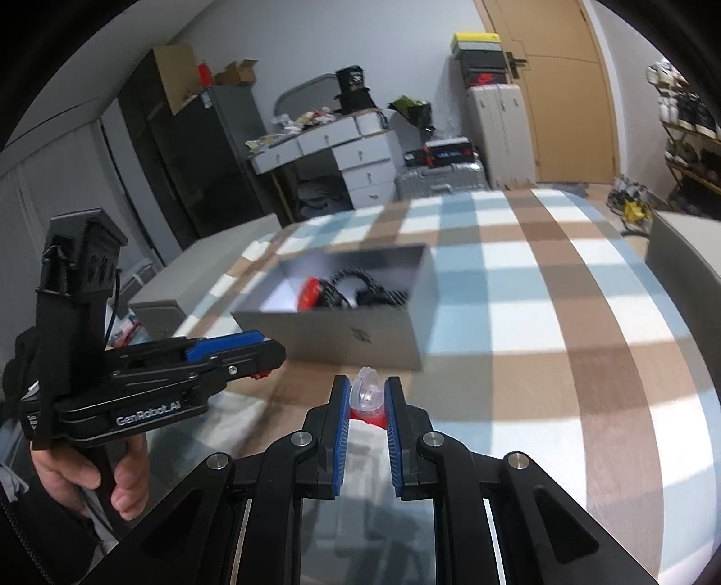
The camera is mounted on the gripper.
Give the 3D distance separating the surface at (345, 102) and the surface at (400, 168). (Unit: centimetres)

56.0 centimetres

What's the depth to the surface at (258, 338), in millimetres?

189 millimetres

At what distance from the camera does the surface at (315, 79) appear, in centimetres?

145.5 centimetres

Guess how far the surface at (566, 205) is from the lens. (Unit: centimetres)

36.4 centimetres

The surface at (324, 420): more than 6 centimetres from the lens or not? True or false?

True

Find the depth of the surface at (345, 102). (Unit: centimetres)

130.9 centimetres

